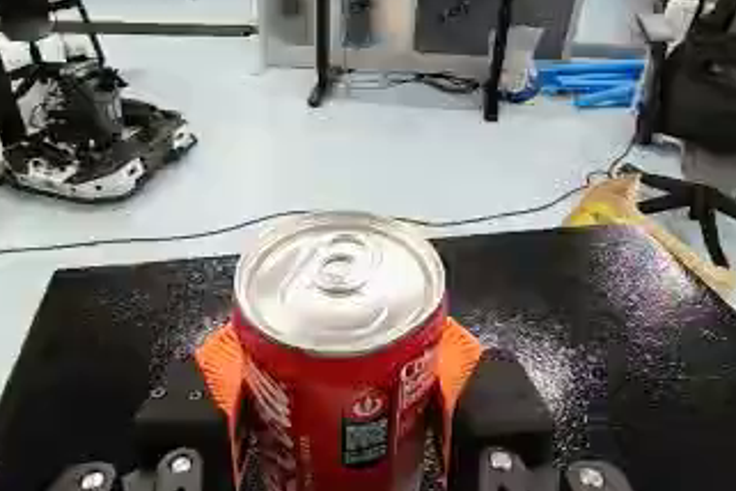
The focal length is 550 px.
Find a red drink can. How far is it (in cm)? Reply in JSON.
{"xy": [338, 290], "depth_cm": 13.6}
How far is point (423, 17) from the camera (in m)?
2.877
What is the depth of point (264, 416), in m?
0.147
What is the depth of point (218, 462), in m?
0.136
